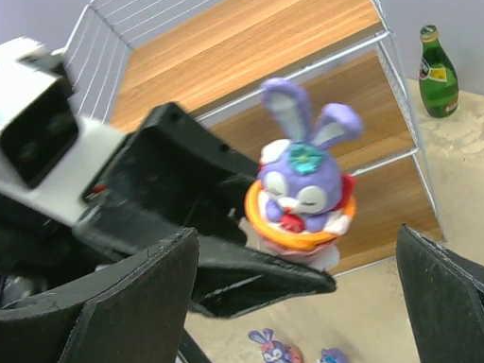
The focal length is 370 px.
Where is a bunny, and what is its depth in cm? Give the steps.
Pixel: (275, 354)
Endpoints: (263, 356), (284, 345)
Apparent size = √((284 - 263)² + (356 - 345)²) = 24 px
Real size ≈ 3.6 cm
Distance from the camera = focal length · real size / apparent size = 370 · 3.6 / 24 = 55.5 cm
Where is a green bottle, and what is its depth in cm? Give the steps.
Pixel: (439, 87)
Endpoints: (419, 72), (454, 70)
Apparent size = √((454 - 419)² + (72 - 70)²) = 35 px
Real size ≈ 6.1 cm
Distance from the camera = focal length · real size / apparent size = 370 · 6.1 / 35 = 64.5 cm
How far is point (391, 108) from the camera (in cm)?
45.7
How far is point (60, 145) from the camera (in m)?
0.178
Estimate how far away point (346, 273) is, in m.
0.646
